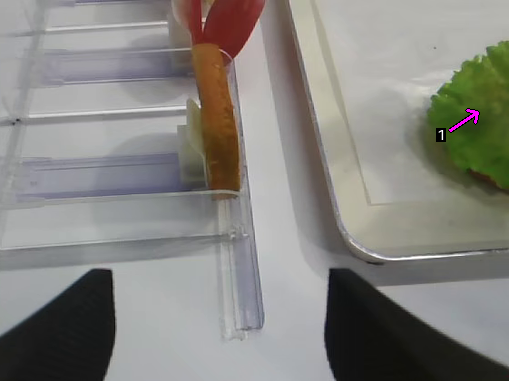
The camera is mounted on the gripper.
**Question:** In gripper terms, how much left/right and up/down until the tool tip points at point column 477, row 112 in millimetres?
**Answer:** right: 154 mm, up: 19 mm

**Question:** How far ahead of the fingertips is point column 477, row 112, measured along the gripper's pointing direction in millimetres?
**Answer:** 163 mm

